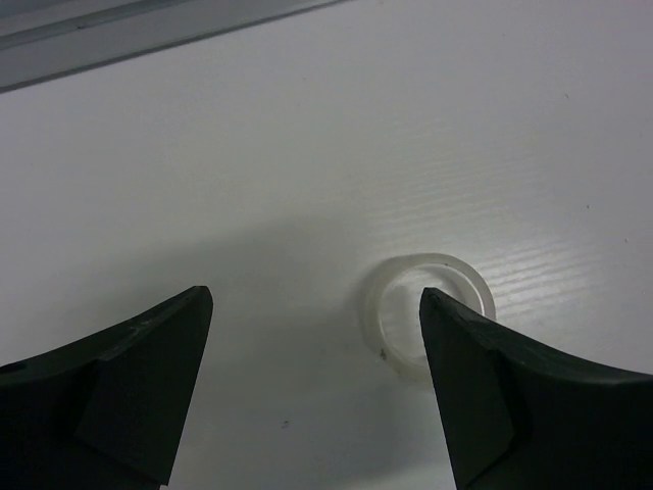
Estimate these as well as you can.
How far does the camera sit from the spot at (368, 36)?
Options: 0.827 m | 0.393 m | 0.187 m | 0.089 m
0.187 m
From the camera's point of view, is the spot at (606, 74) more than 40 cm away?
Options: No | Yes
No
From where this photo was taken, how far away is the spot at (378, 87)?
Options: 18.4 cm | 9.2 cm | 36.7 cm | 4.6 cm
18.4 cm
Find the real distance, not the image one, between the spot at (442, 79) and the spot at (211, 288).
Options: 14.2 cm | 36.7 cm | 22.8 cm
14.2 cm
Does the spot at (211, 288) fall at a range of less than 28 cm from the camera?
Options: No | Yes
Yes
